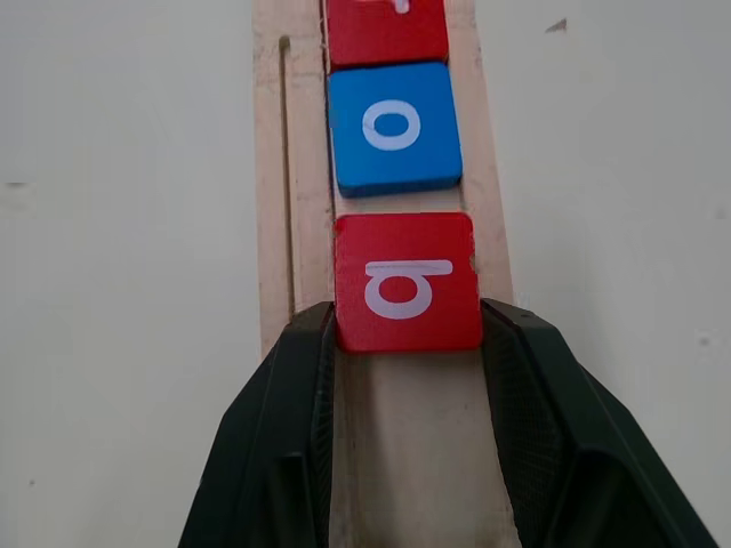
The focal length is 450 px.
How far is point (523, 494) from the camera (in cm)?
7.3
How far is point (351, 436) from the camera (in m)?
0.097
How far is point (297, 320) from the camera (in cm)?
8.8
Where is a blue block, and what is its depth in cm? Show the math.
Position in the image: (392, 113)
Edges: (388, 66), (401, 192)
Apparent size = √((401 - 388)² + (192 - 66)²) = 127 px
Physical size ≈ 3.2 cm
Depth = focal length · physical size / apparent size = 450 · 3.2 / 127 = 11.3 cm
